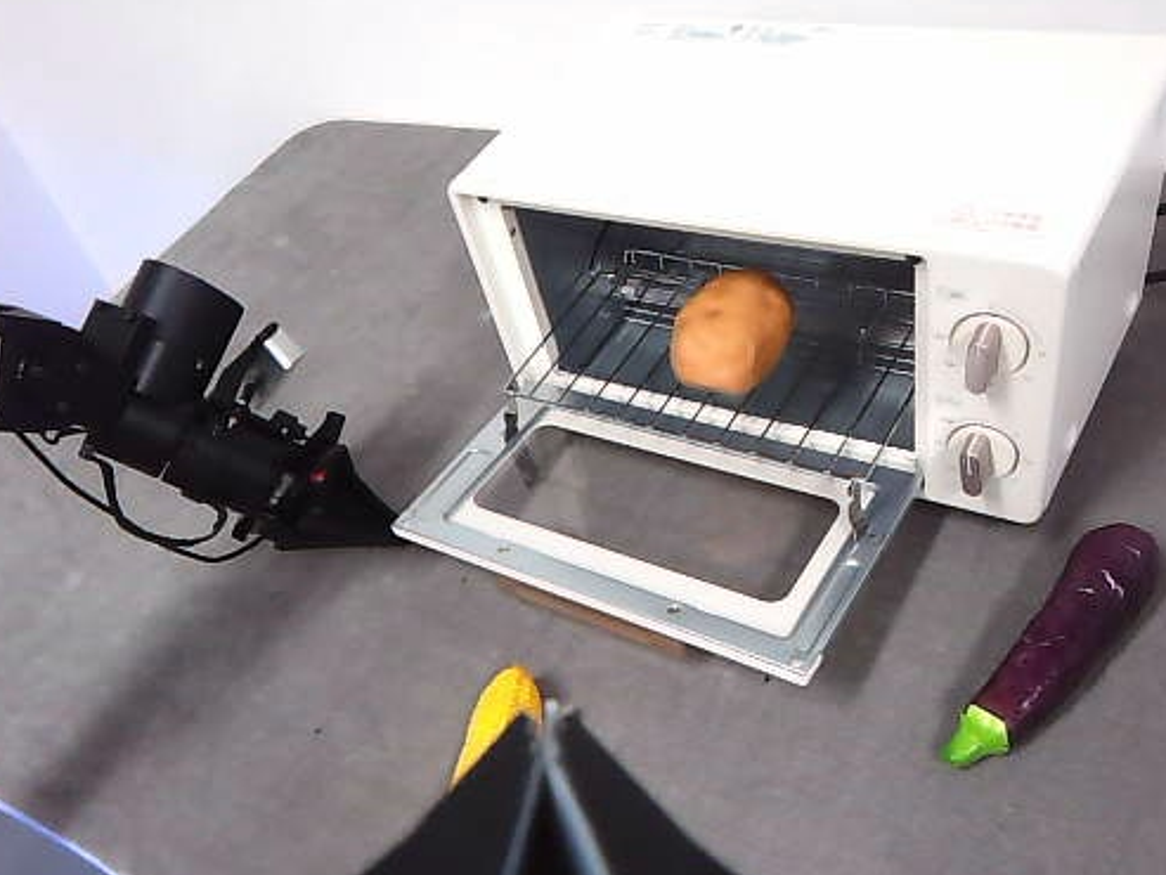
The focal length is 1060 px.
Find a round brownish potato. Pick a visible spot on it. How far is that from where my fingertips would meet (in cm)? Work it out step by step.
Where the fingertips would meet: at (552, 736), depth ≈ 13.4 cm
Round brownish potato: at (732, 332), depth ≈ 60.8 cm
Forward = object depth - fingertip depth = 60.8 - 13.4 = 47.4 cm
Right of the fingertips ≈ 10.2 cm
Down from the fingertips ≈ -13.9 cm
Total distance = sqrt(forward^2 + right^2 + down^2) = sqrt(47.4^2 + 10.2^2 + (-13.9)^2) = 50.4 cm
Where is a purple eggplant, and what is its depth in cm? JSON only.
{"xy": [1105, 587], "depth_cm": 55.0}
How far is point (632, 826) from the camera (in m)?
0.098
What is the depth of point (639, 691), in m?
0.623
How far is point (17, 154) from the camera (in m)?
1.557
